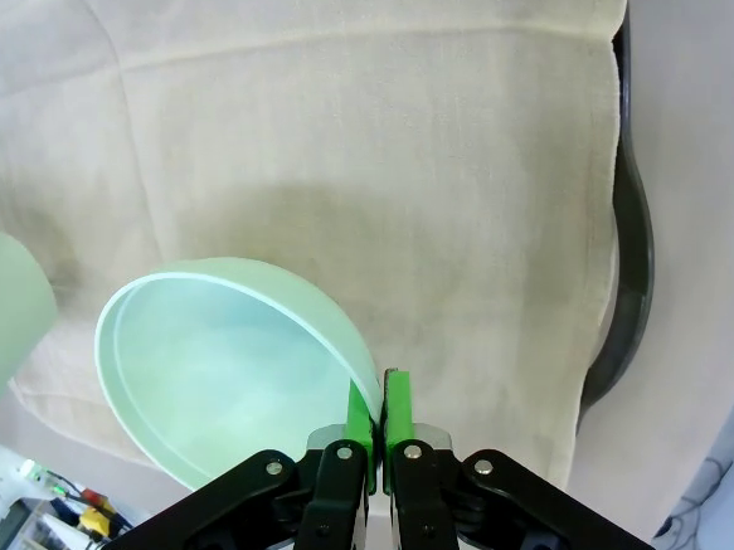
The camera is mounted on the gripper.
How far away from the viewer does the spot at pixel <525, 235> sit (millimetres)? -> 165
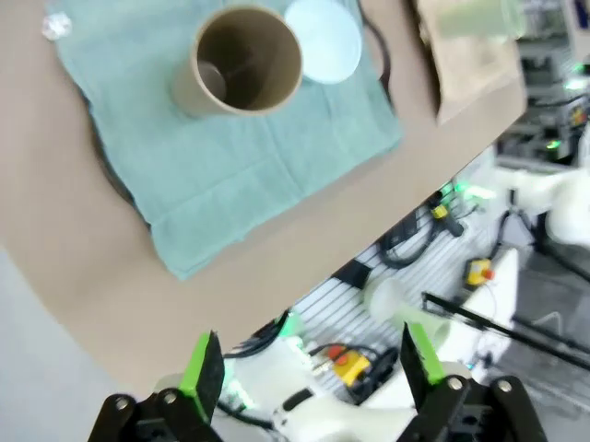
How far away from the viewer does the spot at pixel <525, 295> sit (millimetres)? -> 2898
